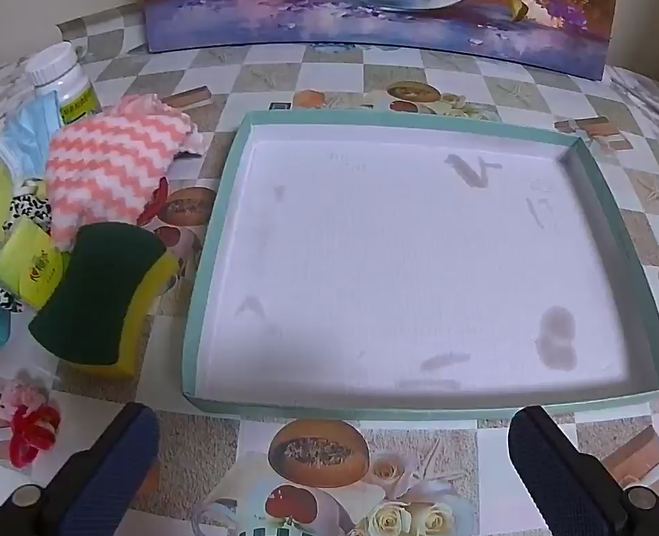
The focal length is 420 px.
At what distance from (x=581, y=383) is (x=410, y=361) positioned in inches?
4.44

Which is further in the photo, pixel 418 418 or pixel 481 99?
pixel 481 99

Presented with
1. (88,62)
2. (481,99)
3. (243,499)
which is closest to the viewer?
(243,499)

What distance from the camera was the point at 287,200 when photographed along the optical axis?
30.3cm

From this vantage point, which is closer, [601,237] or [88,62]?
[601,237]

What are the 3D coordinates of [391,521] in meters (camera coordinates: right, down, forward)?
(0.032, 0.129, 0.186)

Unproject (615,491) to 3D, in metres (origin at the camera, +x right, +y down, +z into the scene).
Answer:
(0.055, 0.043, 0.059)

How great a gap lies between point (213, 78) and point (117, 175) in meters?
0.209

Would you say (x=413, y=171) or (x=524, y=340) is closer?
(x=524, y=340)

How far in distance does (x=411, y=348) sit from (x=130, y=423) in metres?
0.180

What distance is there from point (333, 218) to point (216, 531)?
0.696ft

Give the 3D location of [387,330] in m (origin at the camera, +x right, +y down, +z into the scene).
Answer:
(0.034, 0.037, 0.245)

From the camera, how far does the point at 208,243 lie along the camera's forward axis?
0.816 feet

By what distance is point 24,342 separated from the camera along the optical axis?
0.789 feet

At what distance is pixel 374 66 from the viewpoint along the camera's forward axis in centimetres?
41.7

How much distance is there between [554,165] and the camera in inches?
12.99

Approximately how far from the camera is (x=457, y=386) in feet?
0.738

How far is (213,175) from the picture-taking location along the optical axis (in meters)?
0.324

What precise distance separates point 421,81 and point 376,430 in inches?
13.53

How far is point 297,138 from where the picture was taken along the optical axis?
336 millimetres

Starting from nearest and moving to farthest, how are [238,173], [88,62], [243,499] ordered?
[243,499], [238,173], [88,62]

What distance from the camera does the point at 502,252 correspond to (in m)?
0.277

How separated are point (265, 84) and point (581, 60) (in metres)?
0.395
